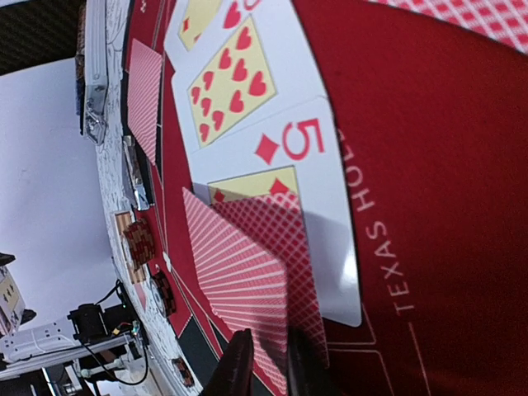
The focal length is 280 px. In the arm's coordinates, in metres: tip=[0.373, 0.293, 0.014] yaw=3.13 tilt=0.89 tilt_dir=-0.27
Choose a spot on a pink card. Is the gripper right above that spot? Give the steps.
Pink card: at (145, 61)
Where the gripper would land: (278, 334)
Error right in the picture ≈ -0.138 m
Error up in the picture ≈ 0.127 m
Picture right, in the arm's axes = (cos(yaw), sin(yaw)) = (cos(3.13), sin(3.13)) = (-1.000, 0.012)
Picture up, in the arm's axes = (-sin(yaw), cos(yaw)) = (-0.012, -1.000)
Move = error right * picture right + error up * picture up = -0.138 * (-1.000, 0.012) + 0.127 * (-0.012, -1.000) = (0.136, -0.129) m
Target = tip + move = (0.373, 0.293) + (0.136, -0.129) = (0.509, 0.164) m
Length of the move = sqrt(0.136^2 + (-0.129)^2) = 0.187 m
Lined up (within 0.02 m)? 0.187 >= 0.02, so no
